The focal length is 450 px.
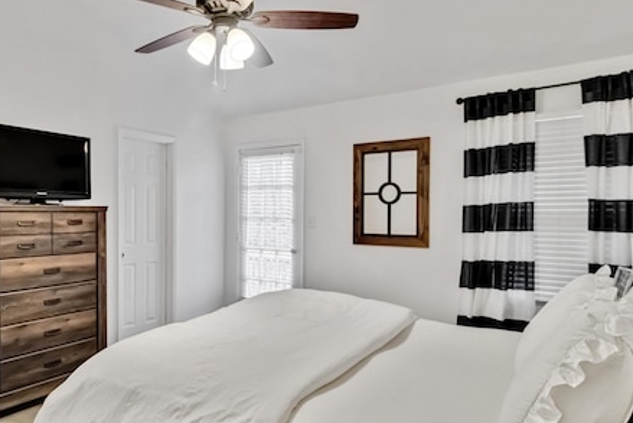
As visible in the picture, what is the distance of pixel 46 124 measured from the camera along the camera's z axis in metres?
3.36

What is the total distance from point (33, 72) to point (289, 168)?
8.02 feet

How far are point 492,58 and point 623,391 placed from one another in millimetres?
2991

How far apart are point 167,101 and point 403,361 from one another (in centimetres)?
353

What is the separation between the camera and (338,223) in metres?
4.44

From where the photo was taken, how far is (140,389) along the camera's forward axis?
1539mm

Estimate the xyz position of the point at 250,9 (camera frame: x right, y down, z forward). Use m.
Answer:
(-0.33, -0.96, 2.17)

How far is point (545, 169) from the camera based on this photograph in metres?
3.61

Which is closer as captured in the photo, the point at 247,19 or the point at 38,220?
the point at 247,19

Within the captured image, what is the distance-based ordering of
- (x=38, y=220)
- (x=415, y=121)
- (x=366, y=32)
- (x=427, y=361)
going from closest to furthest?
(x=427, y=361) → (x=38, y=220) → (x=366, y=32) → (x=415, y=121)

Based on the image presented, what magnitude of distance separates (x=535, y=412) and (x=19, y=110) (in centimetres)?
366

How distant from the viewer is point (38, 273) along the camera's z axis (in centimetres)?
290

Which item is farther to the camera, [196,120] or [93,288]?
[196,120]

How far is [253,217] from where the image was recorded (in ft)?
16.2

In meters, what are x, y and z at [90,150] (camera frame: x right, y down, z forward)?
(-1.90, -0.51, 3.57)

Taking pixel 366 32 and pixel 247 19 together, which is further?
pixel 366 32

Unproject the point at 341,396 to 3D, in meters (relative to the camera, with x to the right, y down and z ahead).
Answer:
(0.08, 0.66, 1.59)

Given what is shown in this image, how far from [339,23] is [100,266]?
2494mm

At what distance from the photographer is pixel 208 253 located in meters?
4.85

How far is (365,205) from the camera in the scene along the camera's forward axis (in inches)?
170

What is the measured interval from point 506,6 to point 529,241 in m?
1.65

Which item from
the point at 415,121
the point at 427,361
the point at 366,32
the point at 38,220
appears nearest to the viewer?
the point at 427,361

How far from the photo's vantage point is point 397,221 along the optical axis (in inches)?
165
